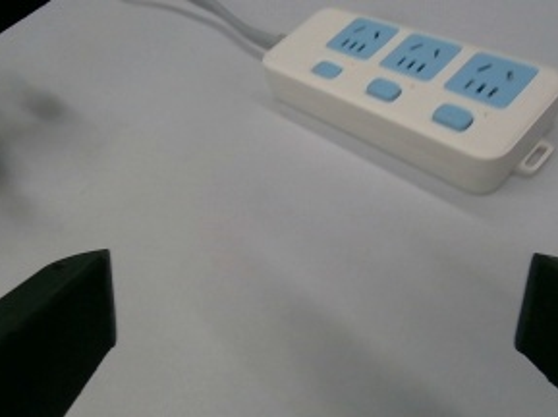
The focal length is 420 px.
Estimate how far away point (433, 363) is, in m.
0.175
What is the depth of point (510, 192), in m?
0.208
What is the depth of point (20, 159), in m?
0.342
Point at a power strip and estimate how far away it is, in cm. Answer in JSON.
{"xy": [446, 101], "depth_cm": 21.4}
